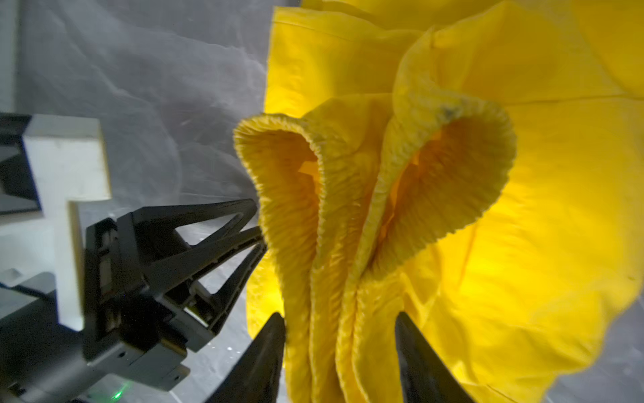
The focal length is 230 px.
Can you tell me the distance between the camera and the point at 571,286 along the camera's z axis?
0.477 ft

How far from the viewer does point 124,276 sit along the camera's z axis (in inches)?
4.84

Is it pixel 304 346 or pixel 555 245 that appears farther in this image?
pixel 555 245

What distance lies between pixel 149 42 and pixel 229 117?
3.42 inches

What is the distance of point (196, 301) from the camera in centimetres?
14.2

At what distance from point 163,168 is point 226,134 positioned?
0.078 metres

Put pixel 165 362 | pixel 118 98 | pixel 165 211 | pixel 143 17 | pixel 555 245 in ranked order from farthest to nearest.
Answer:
pixel 118 98
pixel 143 17
pixel 165 211
pixel 555 245
pixel 165 362

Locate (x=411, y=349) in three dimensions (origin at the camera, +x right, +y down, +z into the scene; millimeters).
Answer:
(25, 48, 75)

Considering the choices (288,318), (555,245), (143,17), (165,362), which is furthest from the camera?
(143,17)

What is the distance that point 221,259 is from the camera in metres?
0.148

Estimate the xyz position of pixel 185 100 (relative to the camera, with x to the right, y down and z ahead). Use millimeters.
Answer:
(-133, -78, 198)

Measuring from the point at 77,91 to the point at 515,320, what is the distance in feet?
1.379

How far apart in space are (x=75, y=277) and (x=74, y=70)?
0.204 m

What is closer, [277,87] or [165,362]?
[165,362]

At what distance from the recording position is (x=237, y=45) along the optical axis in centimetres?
18.0

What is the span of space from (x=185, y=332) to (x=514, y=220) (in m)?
0.220

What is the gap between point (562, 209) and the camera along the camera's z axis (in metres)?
0.140

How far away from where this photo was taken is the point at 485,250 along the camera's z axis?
0.531ft

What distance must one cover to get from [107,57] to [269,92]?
0.159 meters

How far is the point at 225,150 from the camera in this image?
20.4cm

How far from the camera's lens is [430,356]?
6.8 cm

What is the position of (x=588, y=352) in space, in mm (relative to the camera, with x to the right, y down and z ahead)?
(178, 105, 158)

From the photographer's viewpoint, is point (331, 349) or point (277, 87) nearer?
point (331, 349)
